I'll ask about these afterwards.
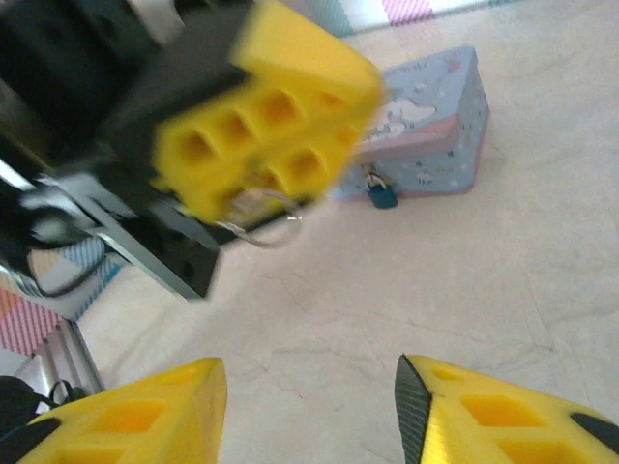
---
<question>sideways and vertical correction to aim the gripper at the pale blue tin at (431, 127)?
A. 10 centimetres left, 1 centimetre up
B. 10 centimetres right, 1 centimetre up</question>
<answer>B</answer>
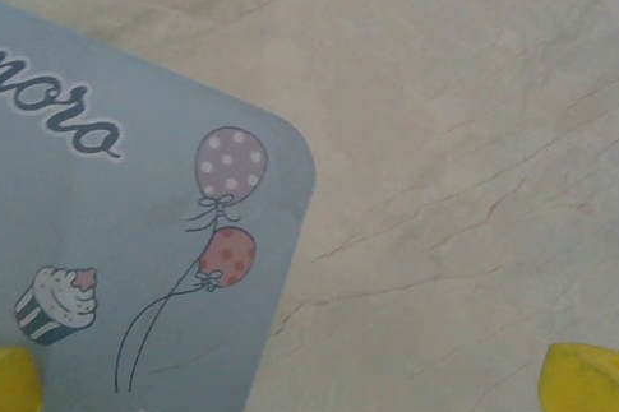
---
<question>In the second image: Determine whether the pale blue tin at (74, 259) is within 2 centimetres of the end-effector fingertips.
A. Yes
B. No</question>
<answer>B</answer>
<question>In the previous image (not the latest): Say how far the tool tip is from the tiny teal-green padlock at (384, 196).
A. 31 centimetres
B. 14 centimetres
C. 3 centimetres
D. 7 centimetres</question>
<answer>A</answer>
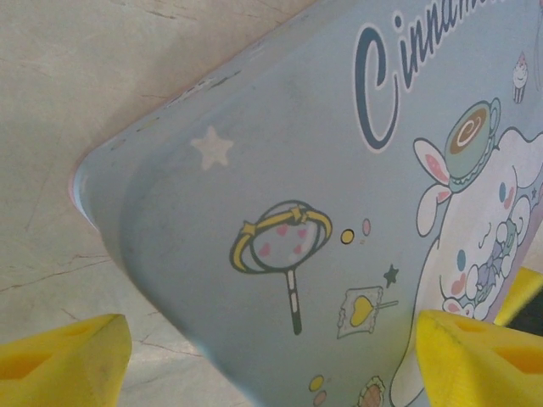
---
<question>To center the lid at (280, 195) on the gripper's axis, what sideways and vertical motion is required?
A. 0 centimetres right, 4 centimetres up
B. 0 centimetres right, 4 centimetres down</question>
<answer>A</answer>
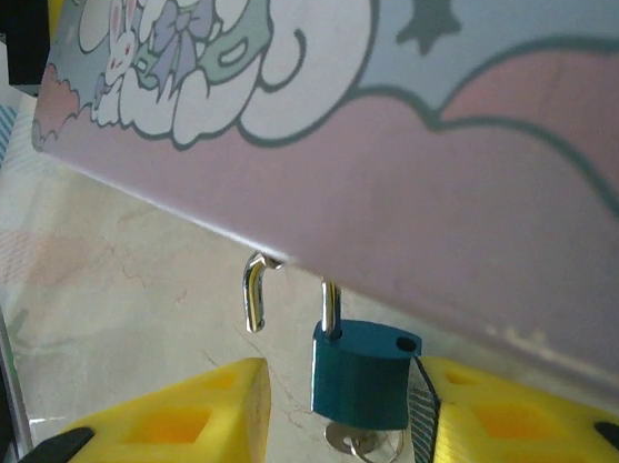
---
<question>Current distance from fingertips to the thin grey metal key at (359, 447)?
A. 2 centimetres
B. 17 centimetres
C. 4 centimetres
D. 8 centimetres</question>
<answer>C</answer>
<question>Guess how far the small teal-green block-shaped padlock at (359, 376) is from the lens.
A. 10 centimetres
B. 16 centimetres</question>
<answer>A</answer>
